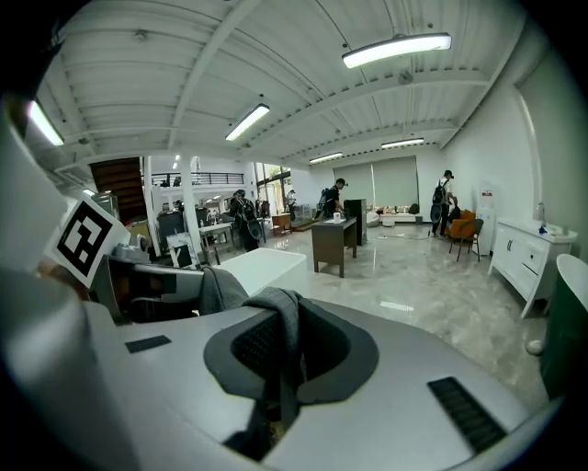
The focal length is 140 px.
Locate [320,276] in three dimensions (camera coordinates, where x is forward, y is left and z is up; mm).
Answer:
(1967, -369, -684)

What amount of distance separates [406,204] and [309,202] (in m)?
3.737

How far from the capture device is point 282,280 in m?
1.019

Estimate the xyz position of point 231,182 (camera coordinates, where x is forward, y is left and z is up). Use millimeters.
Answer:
(5152, 2533, 1899)

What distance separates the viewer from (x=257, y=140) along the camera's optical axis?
3.097m

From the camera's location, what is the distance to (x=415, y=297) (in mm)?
1138

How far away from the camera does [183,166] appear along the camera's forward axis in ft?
8.476

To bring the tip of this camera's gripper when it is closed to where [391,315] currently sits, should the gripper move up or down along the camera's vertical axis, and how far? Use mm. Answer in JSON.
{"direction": "down", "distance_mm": 747}

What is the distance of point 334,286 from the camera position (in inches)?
65.32

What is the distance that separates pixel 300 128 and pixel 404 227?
176.59 inches

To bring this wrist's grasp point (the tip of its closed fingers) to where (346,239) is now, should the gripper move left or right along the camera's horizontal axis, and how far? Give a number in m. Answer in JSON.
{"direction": "right", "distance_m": 0.967}

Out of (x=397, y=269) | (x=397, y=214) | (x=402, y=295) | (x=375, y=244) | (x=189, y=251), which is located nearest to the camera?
(x=402, y=295)

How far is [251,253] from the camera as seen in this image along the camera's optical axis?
158.9cm

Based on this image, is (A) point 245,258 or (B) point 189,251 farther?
(B) point 189,251

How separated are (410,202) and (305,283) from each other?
5.264 m

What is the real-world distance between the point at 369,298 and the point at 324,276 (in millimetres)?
740

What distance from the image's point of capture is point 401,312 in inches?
40.07

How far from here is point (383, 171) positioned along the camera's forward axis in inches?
173.32

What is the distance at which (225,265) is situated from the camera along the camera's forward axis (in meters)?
1.300

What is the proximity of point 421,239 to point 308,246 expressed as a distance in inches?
113.44

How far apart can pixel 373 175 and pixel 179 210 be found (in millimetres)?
6308

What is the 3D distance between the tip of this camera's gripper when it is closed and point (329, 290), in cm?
170.7

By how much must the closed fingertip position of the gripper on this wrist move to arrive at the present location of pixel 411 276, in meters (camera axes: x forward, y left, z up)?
(1.408, -1.582, -0.579)

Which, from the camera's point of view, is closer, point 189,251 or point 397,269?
point 397,269

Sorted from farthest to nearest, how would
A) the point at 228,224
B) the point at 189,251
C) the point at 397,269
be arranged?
the point at 228,224
the point at 189,251
the point at 397,269

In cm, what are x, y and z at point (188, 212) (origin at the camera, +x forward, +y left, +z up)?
(277.3, 247.7, 39.4)

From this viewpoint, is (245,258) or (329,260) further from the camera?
(329,260)
